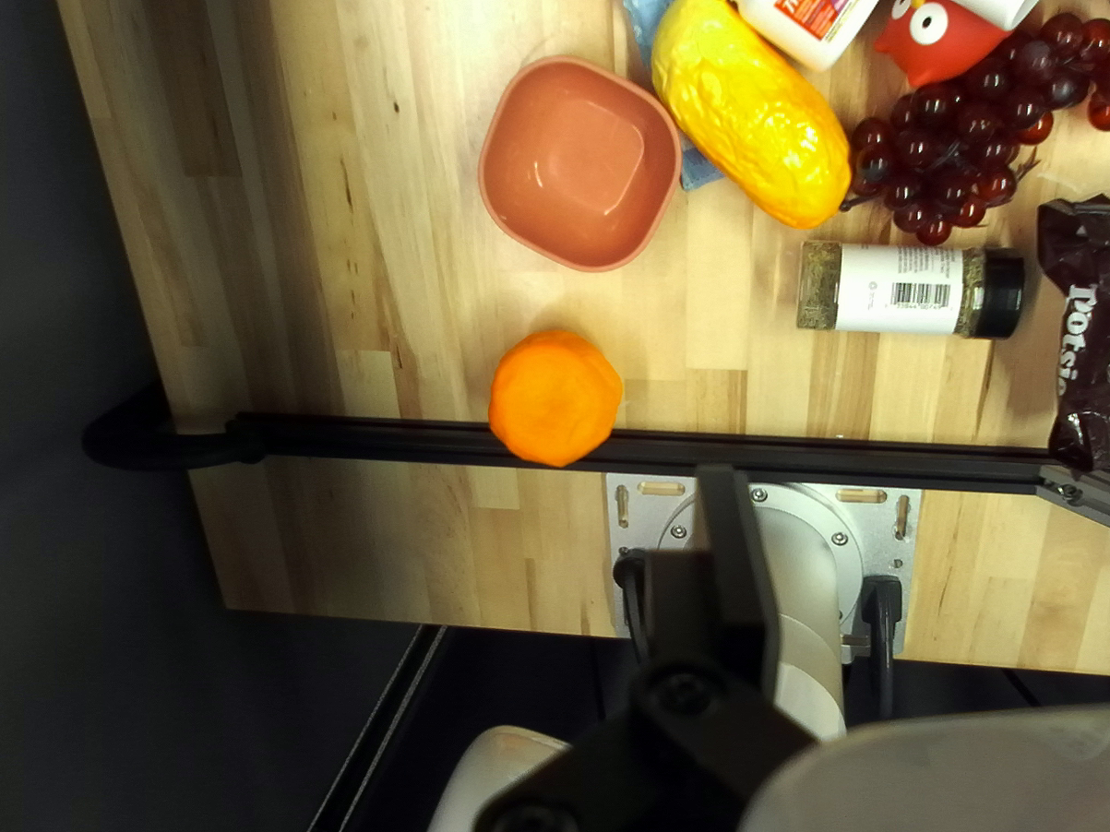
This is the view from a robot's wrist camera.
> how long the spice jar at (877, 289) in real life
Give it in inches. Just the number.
4.2
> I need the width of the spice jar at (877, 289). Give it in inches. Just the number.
1.6
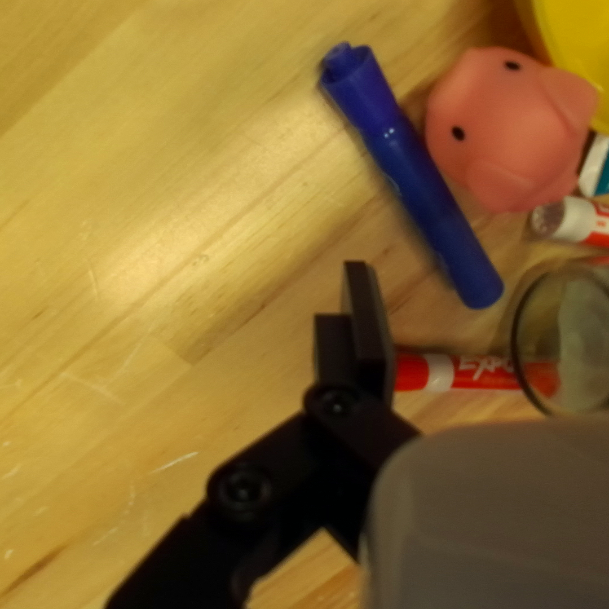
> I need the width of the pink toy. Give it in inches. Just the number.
1.7
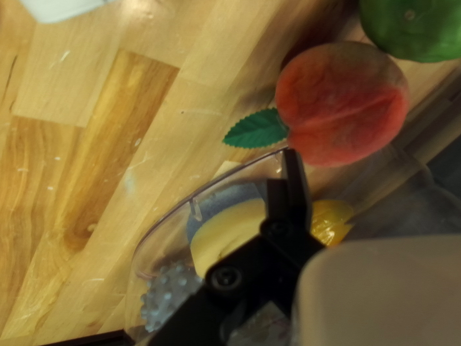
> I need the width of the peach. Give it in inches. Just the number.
2.7
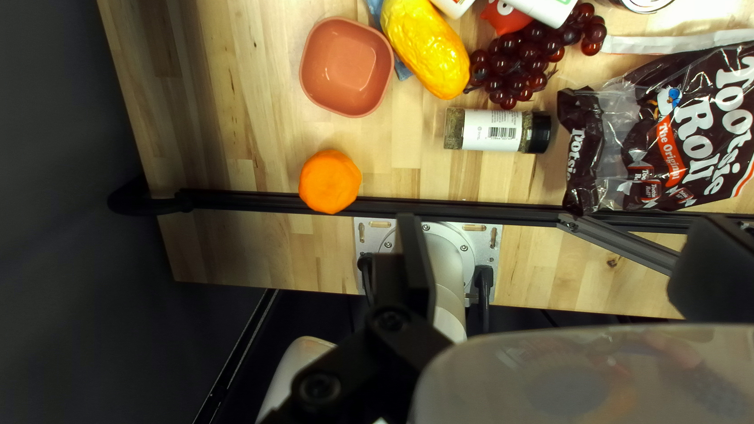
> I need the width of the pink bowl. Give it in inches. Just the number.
3.7
